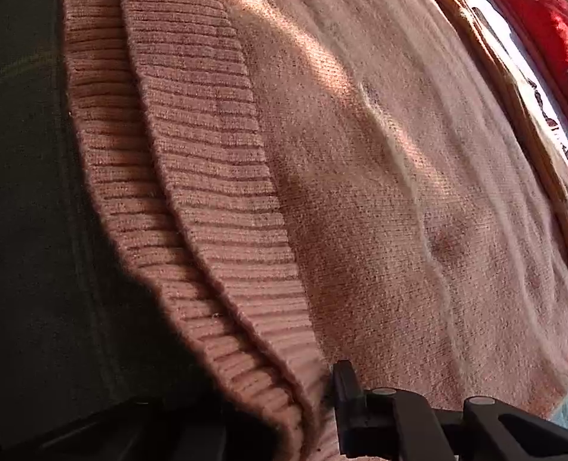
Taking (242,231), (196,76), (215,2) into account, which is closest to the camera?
(242,231)

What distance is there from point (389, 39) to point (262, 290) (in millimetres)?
232

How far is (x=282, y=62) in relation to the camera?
198mm

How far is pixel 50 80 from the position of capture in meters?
0.142

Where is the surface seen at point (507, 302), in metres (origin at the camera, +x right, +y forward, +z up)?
(0.131, 0.235, -0.041)

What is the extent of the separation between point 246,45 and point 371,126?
0.246 ft

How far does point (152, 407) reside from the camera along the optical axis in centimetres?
8.2

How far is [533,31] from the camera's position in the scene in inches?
27.88

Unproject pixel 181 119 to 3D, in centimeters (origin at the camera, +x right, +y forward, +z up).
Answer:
(-3.6, 15.0, 3.9)

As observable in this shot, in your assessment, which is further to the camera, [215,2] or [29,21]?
[215,2]

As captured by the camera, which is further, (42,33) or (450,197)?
(450,197)

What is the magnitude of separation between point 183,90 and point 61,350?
0.100 metres

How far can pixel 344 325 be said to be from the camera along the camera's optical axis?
0.165m

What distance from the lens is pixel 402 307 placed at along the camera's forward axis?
183mm

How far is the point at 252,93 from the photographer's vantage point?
7.11 inches

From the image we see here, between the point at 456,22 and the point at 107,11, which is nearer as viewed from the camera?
the point at 107,11

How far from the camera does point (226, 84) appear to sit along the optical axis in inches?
6.82

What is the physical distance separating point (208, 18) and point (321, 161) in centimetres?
8.3

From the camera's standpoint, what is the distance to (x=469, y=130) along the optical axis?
29.2cm

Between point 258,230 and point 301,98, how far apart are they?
7.5 centimetres

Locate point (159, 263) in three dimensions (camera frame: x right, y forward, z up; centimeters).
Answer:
(-3.2, 11.3, -0.8)

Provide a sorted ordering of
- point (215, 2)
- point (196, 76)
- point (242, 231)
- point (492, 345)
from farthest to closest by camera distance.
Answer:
point (492, 345)
point (215, 2)
point (196, 76)
point (242, 231)

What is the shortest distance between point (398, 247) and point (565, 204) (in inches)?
9.90
